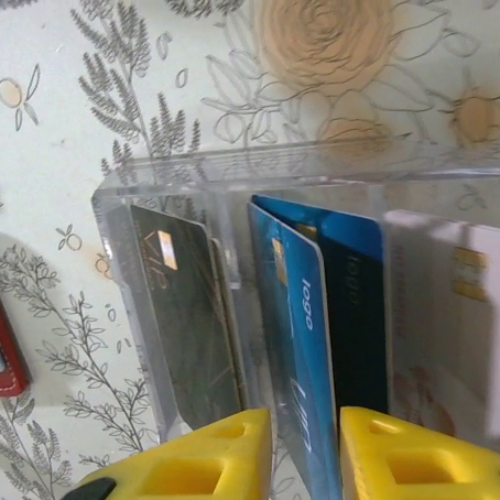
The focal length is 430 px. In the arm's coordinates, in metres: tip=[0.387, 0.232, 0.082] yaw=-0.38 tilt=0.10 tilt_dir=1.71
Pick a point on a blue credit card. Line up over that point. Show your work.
Blue credit card: at (305, 329)
Where the gripper would land: (311, 297)
Offset right in the image ≈ 0.000 m
Offset up in the image ≈ 0.019 m (measured parallel to the ground, though from here the point appears below the landing spot)
Image right, in the arm's axes = (cos(yaw), sin(yaw)) = (cos(-0.38), sin(-0.38)) = (0.929, -0.371)
Image up, in the arm's axes = (-sin(yaw), cos(yaw)) = (0.371, 0.929)
Move = offset right × image right + offset up × image up = 0.000 × (0.929, -0.371) + 0.019 × (0.371, 0.929) = (0.007, 0.018) m
Target = tip + move = (0.387, 0.232) + (0.007, 0.018) = (0.394, 0.250) m
Length of the move = √(0.007² + 0.018²) = 0.019 m
Lined up already (within 0.02 m)? 0.019 < 0.02, so yes
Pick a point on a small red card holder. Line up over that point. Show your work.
Small red card holder: at (9, 382)
Where the gripper would land: (311, 297)
Offset right in the image ≈ -0.123 m
Offset up in the image ≈ -0.037 m
Image right, in the arm's axes = (cos(yaw), sin(yaw)) = (cos(-0.38), sin(-0.38)) = (0.929, -0.371)
Image up, in the arm's axes = (-sin(yaw), cos(yaw)) = (0.371, 0.929)
Move = offset right × image right + offset up × image up = -0.123 × (0.929, -0.371) + (-0.037) × (0.371, 0.929) = (-0.128, 0.011) m
Target = tip + move = (0.387, 0.232) + (-0.128, 0.011) = (0.259, 0.243) m
Length of the move = √((-0.128)² + 0.011²) = 0.128 m
Lined up already (within 0.02 m)? 0.128 ≥ 0.02, so no
